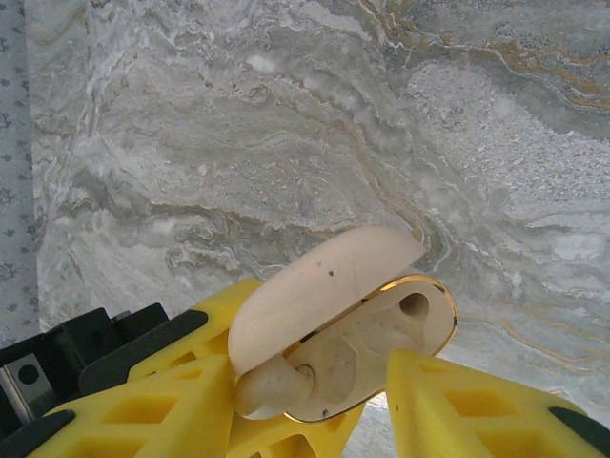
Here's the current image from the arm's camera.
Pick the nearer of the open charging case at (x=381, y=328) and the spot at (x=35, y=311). the open charging case at (x=381, y=328)
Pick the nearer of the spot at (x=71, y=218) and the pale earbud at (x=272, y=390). the pale earbud at (x=272, y=390)
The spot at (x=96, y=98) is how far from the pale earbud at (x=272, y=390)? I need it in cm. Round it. 49 cm
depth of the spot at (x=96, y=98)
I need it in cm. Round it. 46 cm
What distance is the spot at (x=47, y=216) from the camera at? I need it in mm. 533 mm
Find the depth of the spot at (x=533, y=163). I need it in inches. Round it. 9 in
